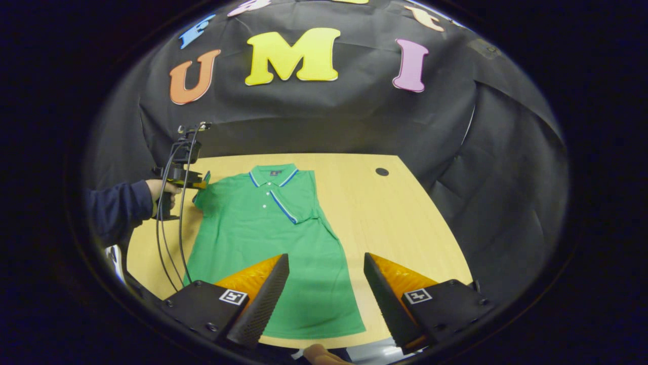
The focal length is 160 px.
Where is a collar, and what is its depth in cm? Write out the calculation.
Position in the image: (259, 174)
Edges: (250, 177), (295, 174)
Apparent size = √((295 - 250)² + (177 - 174)²) = 45 px
True size ≈ 16.5 cm
Depth = focal length × true size / apparent size = 160 × 16.5 / 45 = 58.7 cm
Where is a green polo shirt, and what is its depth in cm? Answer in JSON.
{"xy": [264, 219], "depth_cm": 40.5}
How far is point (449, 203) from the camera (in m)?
0.764
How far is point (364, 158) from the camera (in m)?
0.701
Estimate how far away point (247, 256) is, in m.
0.309
